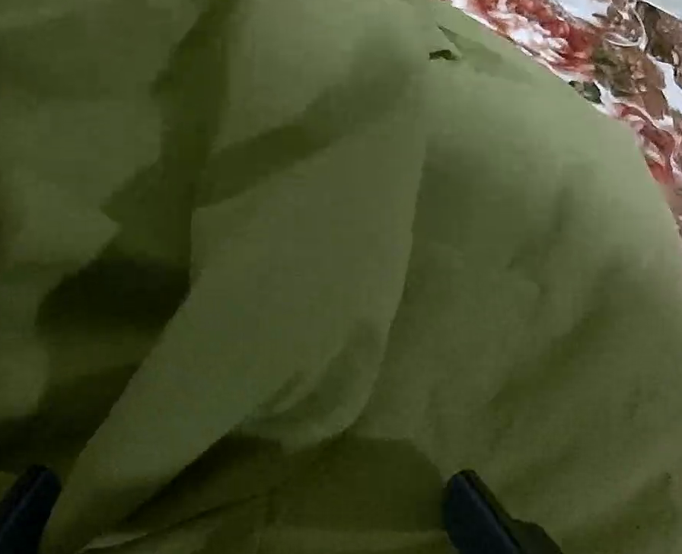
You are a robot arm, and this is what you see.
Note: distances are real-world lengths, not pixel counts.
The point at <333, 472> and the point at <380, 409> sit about 2.2 cm from each other.
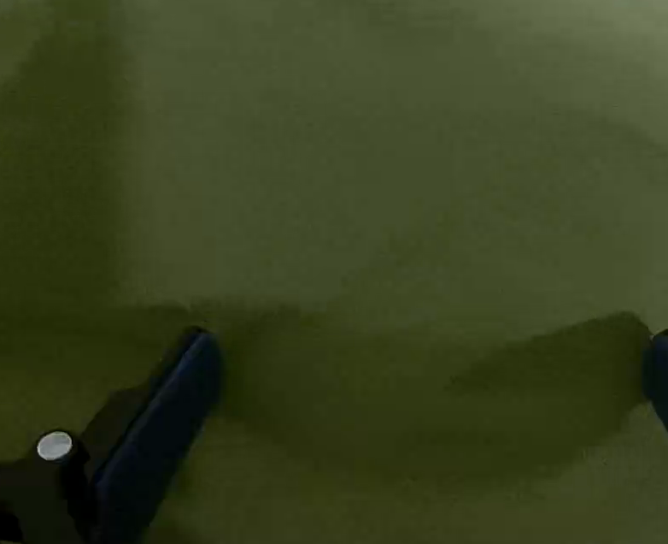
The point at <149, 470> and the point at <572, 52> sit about 16.0 cm from each other.
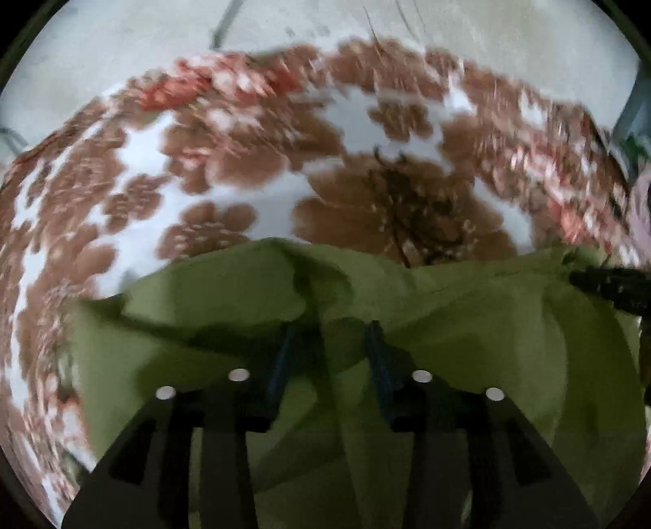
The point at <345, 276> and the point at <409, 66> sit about 40.2 cm from each other.
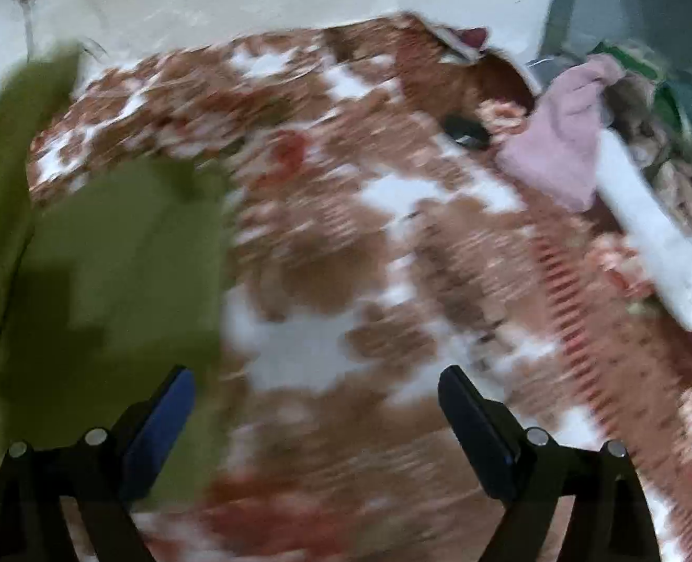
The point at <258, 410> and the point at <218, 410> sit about 3.2 cm from each other.
